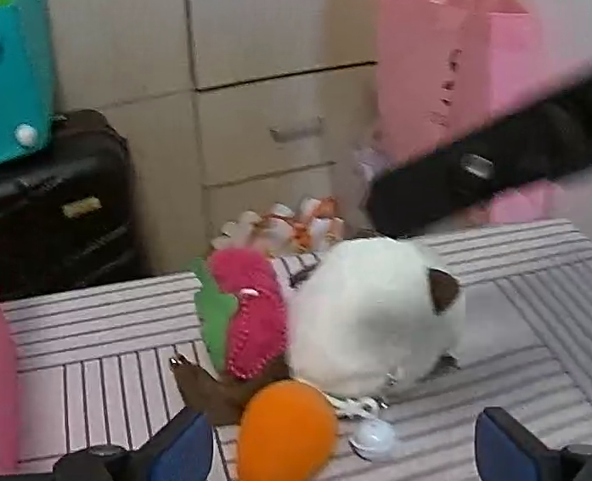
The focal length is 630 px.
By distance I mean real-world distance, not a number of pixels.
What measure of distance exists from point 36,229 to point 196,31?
15.98 inches

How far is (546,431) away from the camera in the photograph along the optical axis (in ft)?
0.907

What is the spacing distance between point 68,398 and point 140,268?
24.76 inches

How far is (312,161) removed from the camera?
1190 millimetres

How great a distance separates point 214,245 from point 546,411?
3.076ft

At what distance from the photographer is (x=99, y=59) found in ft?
3.065

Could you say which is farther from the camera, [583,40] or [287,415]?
[583,40]

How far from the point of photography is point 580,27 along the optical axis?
0.611 metres

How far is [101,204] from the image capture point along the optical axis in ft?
2.724

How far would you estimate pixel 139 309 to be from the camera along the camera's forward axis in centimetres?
35.6

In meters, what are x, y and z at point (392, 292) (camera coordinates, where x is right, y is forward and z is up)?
(0.041, 0.266, -0.022)

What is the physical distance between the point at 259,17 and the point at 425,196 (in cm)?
91.3

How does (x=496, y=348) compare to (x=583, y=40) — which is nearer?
(x=496, y=348)

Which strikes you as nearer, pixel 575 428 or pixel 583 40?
pixel 575 428

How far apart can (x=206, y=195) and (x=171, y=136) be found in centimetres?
14.0

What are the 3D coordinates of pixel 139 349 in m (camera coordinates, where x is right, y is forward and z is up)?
(-0.084, 0.329, -0.057)

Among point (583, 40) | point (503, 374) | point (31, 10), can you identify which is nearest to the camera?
point (503, 374)

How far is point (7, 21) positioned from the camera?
0.679 meters

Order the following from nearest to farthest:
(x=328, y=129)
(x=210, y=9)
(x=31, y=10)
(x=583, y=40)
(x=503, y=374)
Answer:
(x=503, y=374) → (x=583, y=40) → (x=31, y=10) → (x=210, y=9) → (x=328, y=129)

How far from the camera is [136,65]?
0.966 metres

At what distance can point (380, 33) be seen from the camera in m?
0.883

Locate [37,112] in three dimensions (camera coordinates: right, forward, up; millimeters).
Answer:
(-333, 759, 166)

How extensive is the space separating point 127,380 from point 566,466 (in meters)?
0.251
